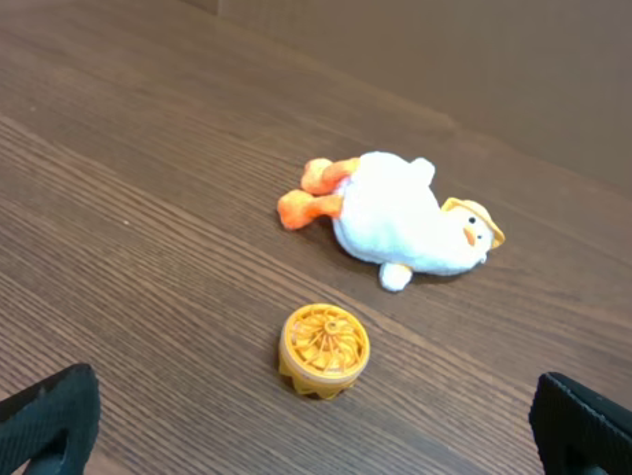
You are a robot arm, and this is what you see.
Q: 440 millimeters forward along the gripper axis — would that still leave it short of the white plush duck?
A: No.
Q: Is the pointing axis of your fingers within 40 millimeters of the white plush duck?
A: No.
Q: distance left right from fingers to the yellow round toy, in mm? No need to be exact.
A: 4 right
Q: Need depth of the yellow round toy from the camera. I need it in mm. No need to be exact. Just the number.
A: 250
